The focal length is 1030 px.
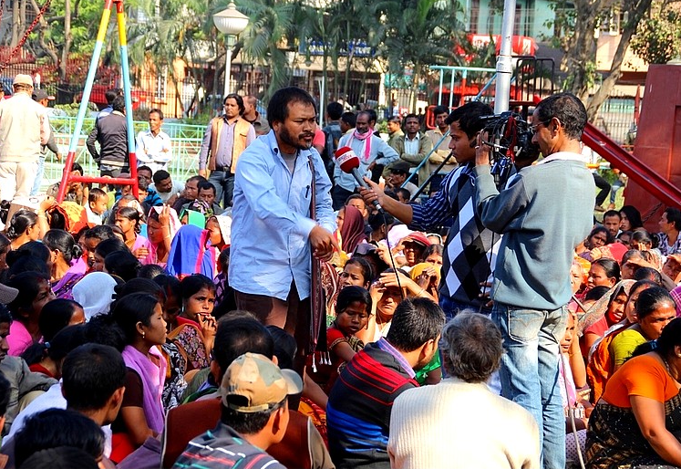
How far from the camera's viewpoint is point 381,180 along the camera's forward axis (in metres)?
12.8

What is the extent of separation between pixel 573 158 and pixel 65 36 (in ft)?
103

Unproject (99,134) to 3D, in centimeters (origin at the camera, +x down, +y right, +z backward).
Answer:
(-124, -299, -1277)

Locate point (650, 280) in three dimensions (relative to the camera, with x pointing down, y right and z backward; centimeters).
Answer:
(30, 204, -676)

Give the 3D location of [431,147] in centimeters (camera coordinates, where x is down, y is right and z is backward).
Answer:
(-118, 123, -1387)

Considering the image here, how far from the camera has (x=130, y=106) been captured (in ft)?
35.4

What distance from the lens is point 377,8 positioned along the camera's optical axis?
30883 mm

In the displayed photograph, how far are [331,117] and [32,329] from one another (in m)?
8.95

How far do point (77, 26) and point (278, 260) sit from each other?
1303 inches

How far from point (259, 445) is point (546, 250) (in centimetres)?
162

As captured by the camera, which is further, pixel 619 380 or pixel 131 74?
pixel 131 74

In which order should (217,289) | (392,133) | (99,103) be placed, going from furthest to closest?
(99,103), (392,133), (217,289)

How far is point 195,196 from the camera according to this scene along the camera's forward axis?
10.6 m

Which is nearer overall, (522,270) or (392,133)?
(522,270)

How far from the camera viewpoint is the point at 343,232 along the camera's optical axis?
964 cm

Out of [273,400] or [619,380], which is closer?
[273,400]

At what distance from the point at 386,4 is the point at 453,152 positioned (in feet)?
87.3

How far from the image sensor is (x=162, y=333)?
5.00 metres

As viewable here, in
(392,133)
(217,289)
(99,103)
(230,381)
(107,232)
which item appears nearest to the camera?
(230,381)

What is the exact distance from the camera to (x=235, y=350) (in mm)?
4069

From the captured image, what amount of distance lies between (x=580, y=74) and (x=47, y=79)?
49.5ft

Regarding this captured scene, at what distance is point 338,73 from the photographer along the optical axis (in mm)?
32042

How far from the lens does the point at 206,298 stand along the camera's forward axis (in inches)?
236
